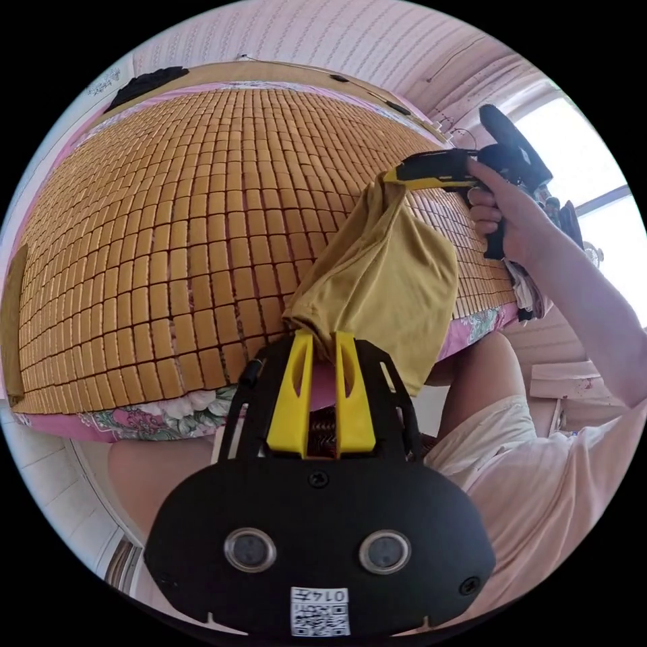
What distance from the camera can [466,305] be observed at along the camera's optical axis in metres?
0.316

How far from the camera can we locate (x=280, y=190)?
20.8 centimetres

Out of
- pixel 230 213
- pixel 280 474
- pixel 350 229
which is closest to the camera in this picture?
pixel 280 474

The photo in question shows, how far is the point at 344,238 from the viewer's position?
8.57 inches

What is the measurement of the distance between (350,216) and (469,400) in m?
0.397

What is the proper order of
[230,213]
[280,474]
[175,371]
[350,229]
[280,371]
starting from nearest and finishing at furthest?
[280,474], [280,371], [175,371], [230,213], [350,229]

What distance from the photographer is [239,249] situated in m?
0.181

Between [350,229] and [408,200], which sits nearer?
[350,229]

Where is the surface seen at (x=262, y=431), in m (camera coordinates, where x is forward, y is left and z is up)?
(0.062, 0.024, -0.037)

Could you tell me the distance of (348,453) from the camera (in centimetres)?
5.9

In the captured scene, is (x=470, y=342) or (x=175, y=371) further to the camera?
(x=470, y=342)

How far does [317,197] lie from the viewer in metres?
0.227

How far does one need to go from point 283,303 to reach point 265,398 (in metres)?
0.131

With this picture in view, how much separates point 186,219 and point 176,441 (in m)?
0.263

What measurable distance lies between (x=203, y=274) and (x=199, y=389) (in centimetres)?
11.5

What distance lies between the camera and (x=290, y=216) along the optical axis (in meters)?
0.207

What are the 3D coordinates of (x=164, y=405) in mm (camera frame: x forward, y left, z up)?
(137, 160, -74)

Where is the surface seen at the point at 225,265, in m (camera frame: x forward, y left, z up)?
(0.175, 0.106, 0.068)

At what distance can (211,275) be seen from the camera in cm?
16.9

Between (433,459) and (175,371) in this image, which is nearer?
(175,371)

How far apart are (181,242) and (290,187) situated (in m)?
0.158

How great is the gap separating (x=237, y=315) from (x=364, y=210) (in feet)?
0.709

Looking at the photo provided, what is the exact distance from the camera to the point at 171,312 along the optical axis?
0.149 meters
